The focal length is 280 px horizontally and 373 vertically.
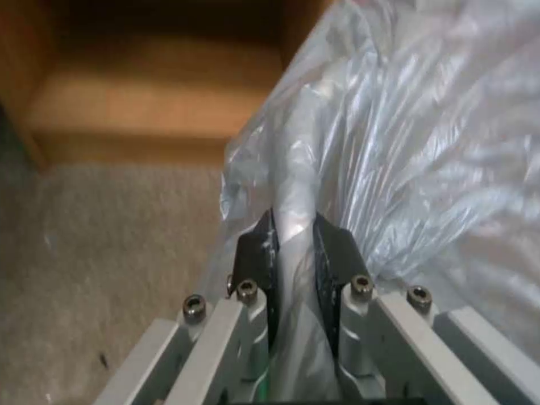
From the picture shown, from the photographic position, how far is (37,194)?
39.4 centimetres

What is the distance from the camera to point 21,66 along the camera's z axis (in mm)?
348

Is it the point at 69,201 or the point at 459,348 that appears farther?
the point at 69,201

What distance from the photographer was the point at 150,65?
17.95 inches

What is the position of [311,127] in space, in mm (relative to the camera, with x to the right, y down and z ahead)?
(20, -27, 136)

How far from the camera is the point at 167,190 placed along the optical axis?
1.423ft

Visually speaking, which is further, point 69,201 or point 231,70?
point 231,70

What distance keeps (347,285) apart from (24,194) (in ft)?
1.575

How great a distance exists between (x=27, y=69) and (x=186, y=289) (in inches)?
11.80

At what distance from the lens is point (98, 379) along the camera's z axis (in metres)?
0.308

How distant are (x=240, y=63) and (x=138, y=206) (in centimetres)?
25.5

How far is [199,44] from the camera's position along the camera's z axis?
50.4 centimetres

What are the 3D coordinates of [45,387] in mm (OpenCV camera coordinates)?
(-243, 150, 294)

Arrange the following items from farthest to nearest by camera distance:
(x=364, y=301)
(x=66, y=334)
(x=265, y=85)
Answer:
(x=265, y=85)
(x=66, y=334)
(x=364, y=301)

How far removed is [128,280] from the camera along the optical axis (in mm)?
365

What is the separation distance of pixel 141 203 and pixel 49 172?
143 millimetres

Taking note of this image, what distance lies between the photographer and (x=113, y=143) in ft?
1.342

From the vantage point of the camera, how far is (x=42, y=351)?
309 millimetres

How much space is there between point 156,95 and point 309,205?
1.262 ft

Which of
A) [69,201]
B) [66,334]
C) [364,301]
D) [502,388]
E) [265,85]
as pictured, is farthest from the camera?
[265,85]

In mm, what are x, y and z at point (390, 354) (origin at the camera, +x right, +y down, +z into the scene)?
(35, 33, 78)

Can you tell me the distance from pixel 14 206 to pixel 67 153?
8.5 centimetres
